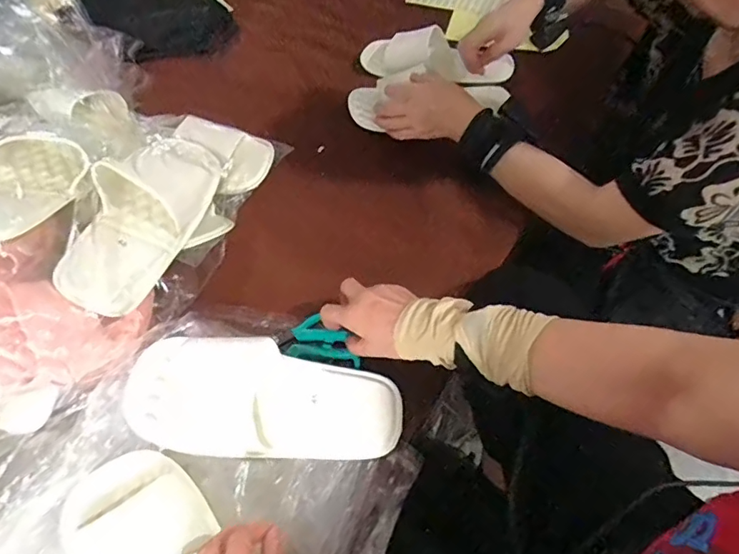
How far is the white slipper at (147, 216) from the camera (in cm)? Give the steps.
Edge pixels: (179, 138), (91, 312)
Actual size parallel to the image plane ≈ 22.5 cm
Size in the image = sqrt((179 - 91)^2 + (312 - 138)^2) = 195 px
Focal length ≈ 510 px
Depth = focal length * actual size / size in the image = 510 * 22.5 / 195 = 58.8 cm
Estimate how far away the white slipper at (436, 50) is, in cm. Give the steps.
Edge pixels: (361, 52), (514, 63)
Actual size parallel to the image plane ≈ 24.9 cm
Size in the image = sqrt((514 - 361)^2 + (63 - 52)^2) = 153 px
Depth = focal length * actual size / size in the image = 510 * 24.9 / 153 = 83.0 cm
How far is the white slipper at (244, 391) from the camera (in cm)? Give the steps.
Edge pixels: (122, 394), (403, 400)
Actual size parallel to the image plane ≈ 28.1 cm
Size in the image = sqrt((403 - 122)^2 + (400 - 394)^2) = 281 px
Depth = focal length * actual size / size in the image = 510 * 28.1 / 281 = 51.0 cm
